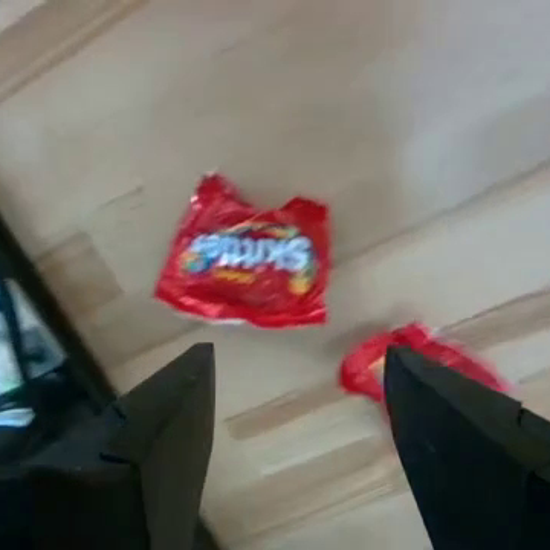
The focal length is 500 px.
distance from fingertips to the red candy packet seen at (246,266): 11.6 centimeters
